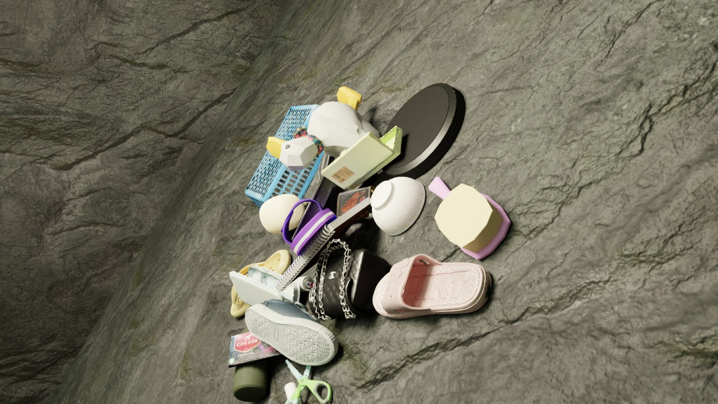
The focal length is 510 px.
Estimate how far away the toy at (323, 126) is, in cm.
122.3
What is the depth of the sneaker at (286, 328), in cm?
101.4
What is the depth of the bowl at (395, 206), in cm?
98.4
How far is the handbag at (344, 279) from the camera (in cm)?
94.9
